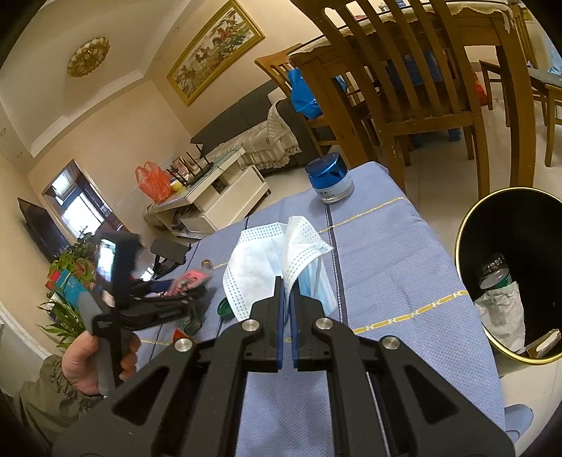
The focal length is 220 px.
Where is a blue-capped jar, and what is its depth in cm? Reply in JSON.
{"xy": [330, 180], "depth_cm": 30.5}
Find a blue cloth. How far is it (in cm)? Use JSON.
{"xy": [387, 267], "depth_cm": 19.7}
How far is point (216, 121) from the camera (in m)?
2.71
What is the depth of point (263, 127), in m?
1.89
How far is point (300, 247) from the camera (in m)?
0.13
